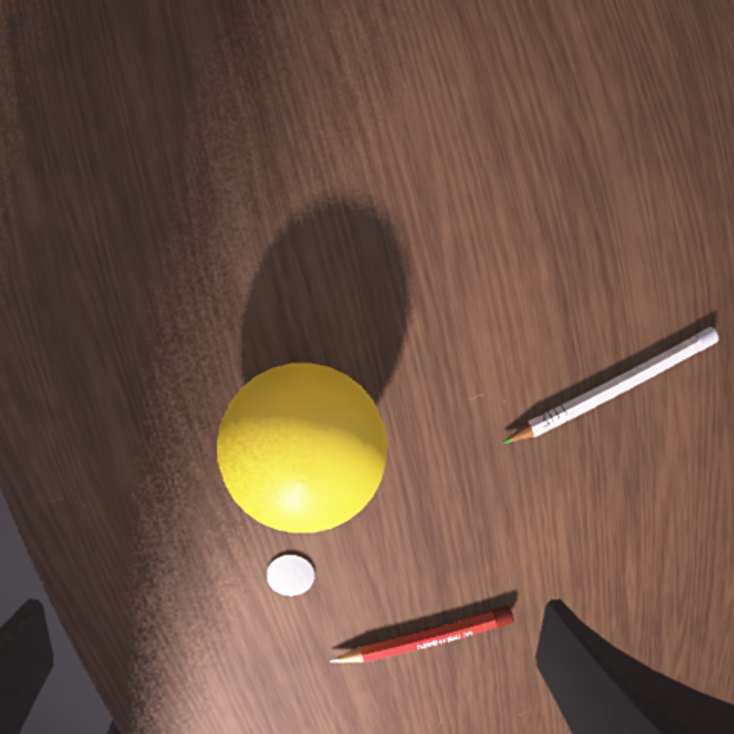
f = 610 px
> Figure out whether the pencil located at x=615, y=386 lies left or right of the hand.
Right
> To center the ball located at x=302, y=447 on the gripper's axis, what sideways and vertical motion is required?
3 millimeters right; 8 millimeters up
> In which direction and by how much should the end effector translate sideways to align with the coin located at x=291, y=574?
2 millimeters left
> Measure how far the pencil located at x=428, y=636 is from the gripper's fingertips.
209 millimeters
> how should u move the fingers to reach the spot at x=376, y=243 (side, height, depth)
36 millimeters right; 79 millimeters up; 164 millimeters forward
> From where this photo was taken, how far away is the ball located at x=302, y=447?
206 millimeters
